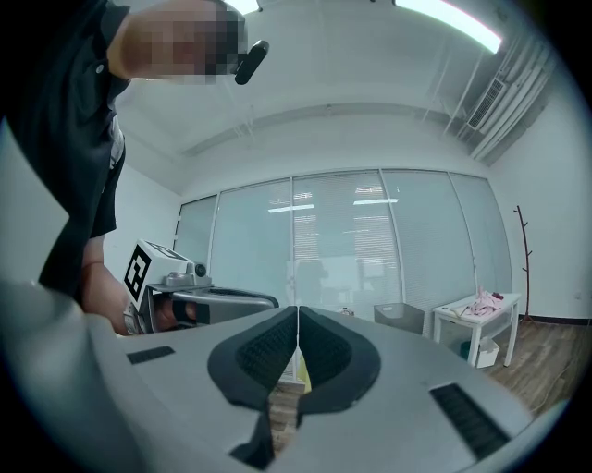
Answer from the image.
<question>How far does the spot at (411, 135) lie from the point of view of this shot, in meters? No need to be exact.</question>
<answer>1.5</answer>
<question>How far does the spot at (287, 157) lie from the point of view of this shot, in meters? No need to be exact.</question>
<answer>1.7</answer>
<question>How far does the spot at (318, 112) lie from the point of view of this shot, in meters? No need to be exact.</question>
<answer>1.8</answer>
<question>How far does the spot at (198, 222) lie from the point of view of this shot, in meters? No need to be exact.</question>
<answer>1.8</answer>
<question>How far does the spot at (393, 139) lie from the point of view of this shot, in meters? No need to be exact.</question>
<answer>1.5</answer>
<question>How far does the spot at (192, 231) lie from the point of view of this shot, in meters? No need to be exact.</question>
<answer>1.8</answer>
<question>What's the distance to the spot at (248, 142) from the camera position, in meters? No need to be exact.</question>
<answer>2.0</answer>
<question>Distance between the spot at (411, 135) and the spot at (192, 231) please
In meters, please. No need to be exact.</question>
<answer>3.6</answer>
